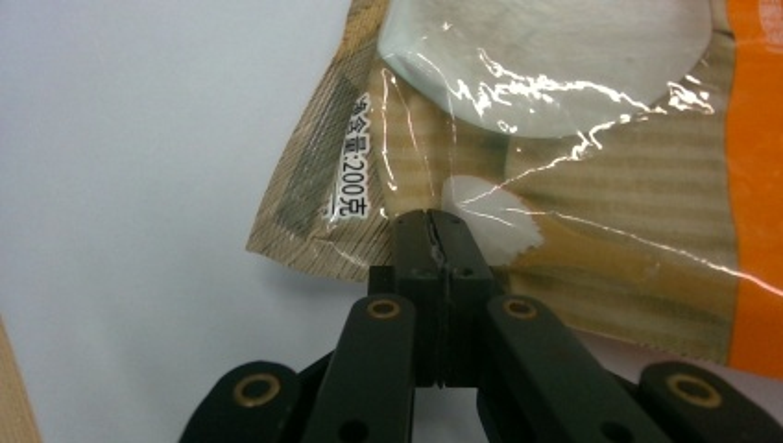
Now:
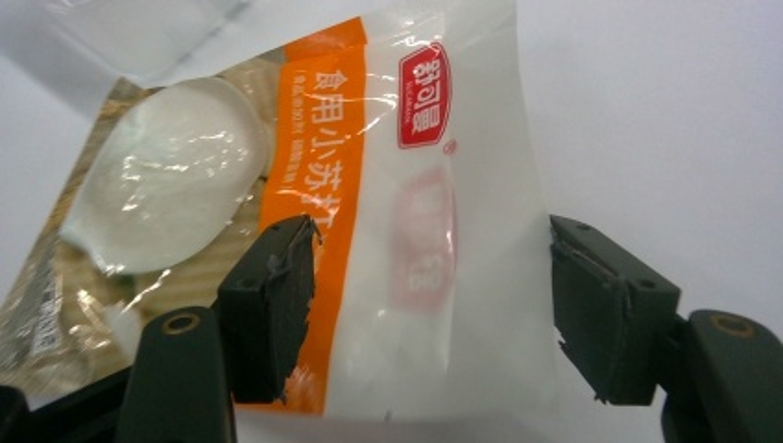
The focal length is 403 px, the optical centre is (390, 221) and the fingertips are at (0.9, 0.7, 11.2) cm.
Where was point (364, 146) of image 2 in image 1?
out of view
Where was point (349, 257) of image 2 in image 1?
out of view
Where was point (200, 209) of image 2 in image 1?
[624, 59]
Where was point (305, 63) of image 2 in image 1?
out of view
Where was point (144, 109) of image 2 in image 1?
out of view
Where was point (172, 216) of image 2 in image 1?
[578, 63]
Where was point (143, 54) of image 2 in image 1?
out of view
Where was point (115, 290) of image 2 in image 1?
[476, 155]
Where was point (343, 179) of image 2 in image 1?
out of view
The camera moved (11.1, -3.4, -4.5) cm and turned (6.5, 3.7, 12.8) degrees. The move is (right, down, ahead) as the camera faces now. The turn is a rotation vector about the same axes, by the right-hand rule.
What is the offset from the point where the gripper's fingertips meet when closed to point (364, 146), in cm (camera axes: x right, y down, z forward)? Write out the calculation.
In image 1: out of view, so can't triangulate
Depth ≈ 14.9 cm
Right of the camera = (x - centre x) * depth / focal length = (364 - 390) * 14.9 / 403 = -1.0 cm
Down from the camera = (y - centre y) * depth / focal length = (146 - 221) * 14.9 / 403 = -2.8 cm
From the fingertips = (right, down, depth) - fingertips = (-1.0, -2.8, 14.9) - (0.9, 0.7, 11.2) = (-1.9, -3.5, 3.7) cm
Between the fingers? no
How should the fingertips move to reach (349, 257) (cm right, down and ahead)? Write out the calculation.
In image 1: out of view, so can't triangulate
Depth ≈ 12.4 cm
Right of the camera = (x - centre x) * depth / focal length = (349 - 390) * 12.4 / 403 = -1.3 cm
Down from the camera = (y - centre y) * depth / focal length = (257 - 221) * 12.4 / 403 = 1.1 cm
From the fingertips = (right, down, depth) - fingertips = (-1.3, 1.1, 12.4) - (0.9, 0.7, 11.2) = (-2.2, 0.4, 1.2) cm
Between the fingers? maybe
